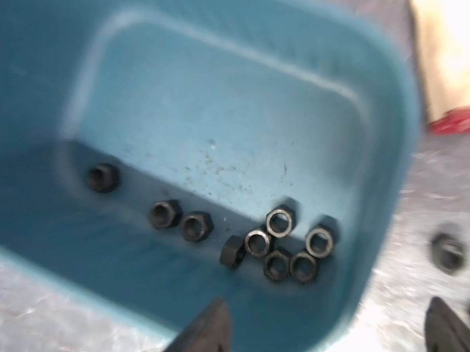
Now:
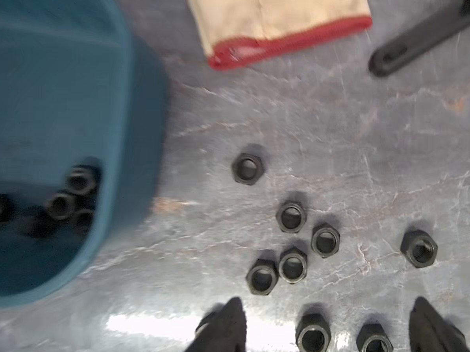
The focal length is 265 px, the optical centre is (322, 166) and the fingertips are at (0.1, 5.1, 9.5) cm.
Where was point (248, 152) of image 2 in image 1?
[450, 233]
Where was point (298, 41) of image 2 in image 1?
out of view
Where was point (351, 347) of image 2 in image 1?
out of view
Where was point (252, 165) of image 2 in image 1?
[454, 250]
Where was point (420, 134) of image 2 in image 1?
out of view
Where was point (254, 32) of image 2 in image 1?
out of view
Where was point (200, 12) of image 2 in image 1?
[434, 71]
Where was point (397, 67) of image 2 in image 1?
out of view
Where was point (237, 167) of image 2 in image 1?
[440, 249]
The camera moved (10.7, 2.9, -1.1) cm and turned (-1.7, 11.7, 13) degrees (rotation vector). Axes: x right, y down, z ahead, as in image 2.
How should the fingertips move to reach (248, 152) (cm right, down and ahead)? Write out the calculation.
Match in image 1: (450, 233)
Lens distortion: small
Without the rotation = (450, 233) rotated by (1.7, -11.7, -13) degrees = (398, 198)
Shift in x = 398 - 248 = 150 px
Pixels from centre = 398 - 322 = 76 px
Depth = (focal length * move right - pixels from centre * move ahead) / shift = (265 * 10.7 - 76 * (-1.1)) / 150 = (2835.5 - (-83.6)) / 150 = 2919.1 / 150 = 19.5 cm
Right of the camera = (x - centre x) * depth / focal length = (248 - 322) * 19.5 / 265 = -5.4 cm
Down from the camera = (y - centre y) * depth / focal length = (152 - 166) * 19.5 / 265 = -1.0 cm
Offset = (right, down, depth) - fingertips = (-5.4, -1.0, 19.5) - (0.1, 5.1, 9.5) = (-5.5, -6.1, 10.0) cm
Between the fingers? no
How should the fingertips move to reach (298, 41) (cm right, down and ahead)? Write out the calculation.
Match in image 1: out of view, so can't triangulate
Estimated depth: about 19.8 cm
Right of the camera: about -1.8 cm
Down from the camera: about -8.7 cm
Offset = (right, down, depth) - fingertips = (-1.8, -8.7, 19.8) - (0.1, 5.1, 9.5) = (-1.9, -13.8, 10.3) cm
Between the fingers? no
